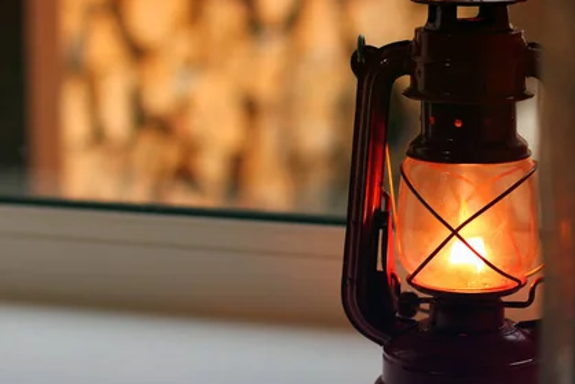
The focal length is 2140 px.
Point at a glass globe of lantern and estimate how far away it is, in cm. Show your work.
Position in the image: (476, 223)
Edges: (398, 214), (538, 237)
Span in the image = sqrt((538 - 398)^2 + (237 - 214)^2) = 142 px
True span ≈ 7.2 cm
Distance from the camera = focal length * true span / span in the image = 2140 * 7.2 / 142 = 108.5 cm
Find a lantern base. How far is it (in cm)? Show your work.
Position in the image: (460, 379)
Edges: (376, 381), (538, 375)
Span in the image = sqrt((538 - 376)^2 + (381 - 375)^2) = 162 px
True span ≈ 8.1 cm
Distance from the camera = focal length * true span / span in the image = 2140 * 8.1 / 162 = 107.0 cm
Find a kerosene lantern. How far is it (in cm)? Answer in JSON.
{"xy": [450, 218], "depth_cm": 107.4}
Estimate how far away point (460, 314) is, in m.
1.073
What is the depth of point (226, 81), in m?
1.333
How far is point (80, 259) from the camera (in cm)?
133.2
